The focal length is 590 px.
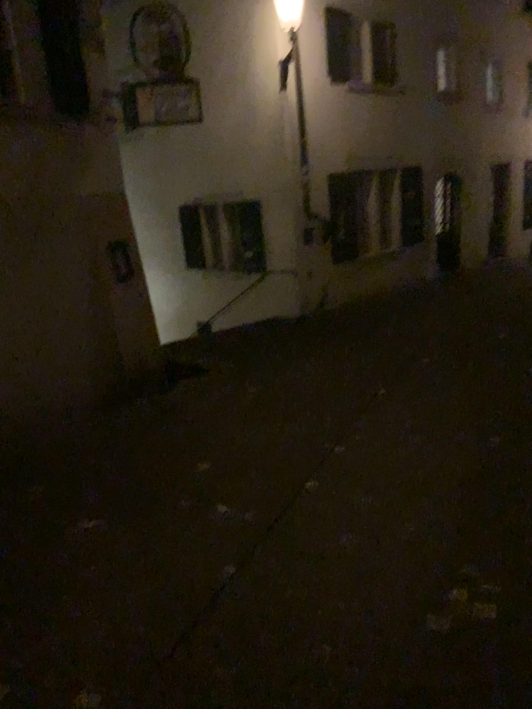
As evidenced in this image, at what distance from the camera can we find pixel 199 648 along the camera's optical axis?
2.35 meters

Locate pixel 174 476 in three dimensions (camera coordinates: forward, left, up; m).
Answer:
(4.14, 0.63, -0.91)

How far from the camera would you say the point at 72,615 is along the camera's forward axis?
2570 millimetres

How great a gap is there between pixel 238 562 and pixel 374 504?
3.27ft

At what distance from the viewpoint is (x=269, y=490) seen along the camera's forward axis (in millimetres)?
3908

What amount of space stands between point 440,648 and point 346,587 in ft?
1.78

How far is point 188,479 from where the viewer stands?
4098 millimetres

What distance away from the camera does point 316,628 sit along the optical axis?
2406 millimetres

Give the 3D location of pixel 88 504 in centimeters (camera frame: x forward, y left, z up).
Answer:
(371, 111, -99)

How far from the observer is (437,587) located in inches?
104

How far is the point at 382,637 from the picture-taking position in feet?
7.61

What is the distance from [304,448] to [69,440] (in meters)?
1.94

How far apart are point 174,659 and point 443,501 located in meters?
1.90

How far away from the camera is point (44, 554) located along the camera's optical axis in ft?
10.2

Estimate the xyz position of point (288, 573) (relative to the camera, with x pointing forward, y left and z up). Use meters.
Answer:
(2.86, -0.11, -1.10)

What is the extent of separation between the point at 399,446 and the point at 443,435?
0.41 m

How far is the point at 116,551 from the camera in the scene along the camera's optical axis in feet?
10.3
